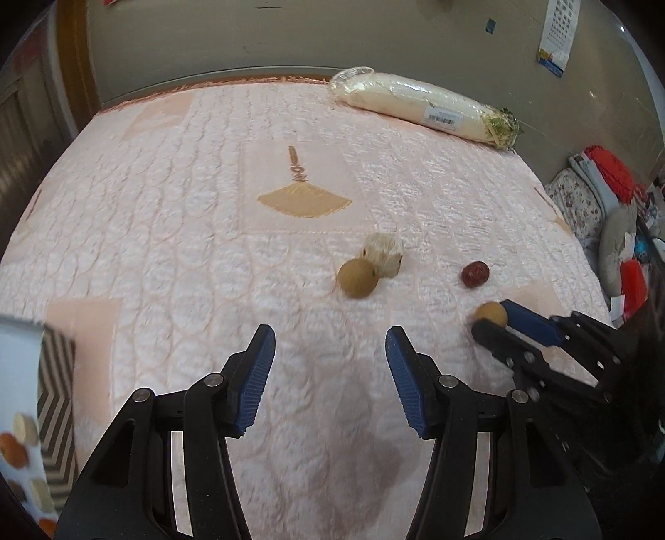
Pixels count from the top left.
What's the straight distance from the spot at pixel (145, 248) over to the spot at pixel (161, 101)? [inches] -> My estimate is 13.6 in.
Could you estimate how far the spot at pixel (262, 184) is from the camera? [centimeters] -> 20.9 cm from the camera.
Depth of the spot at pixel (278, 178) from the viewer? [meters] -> Maybe 0.215 m.
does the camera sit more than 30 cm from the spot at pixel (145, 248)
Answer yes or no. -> No.
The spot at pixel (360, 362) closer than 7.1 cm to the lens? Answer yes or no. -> No.
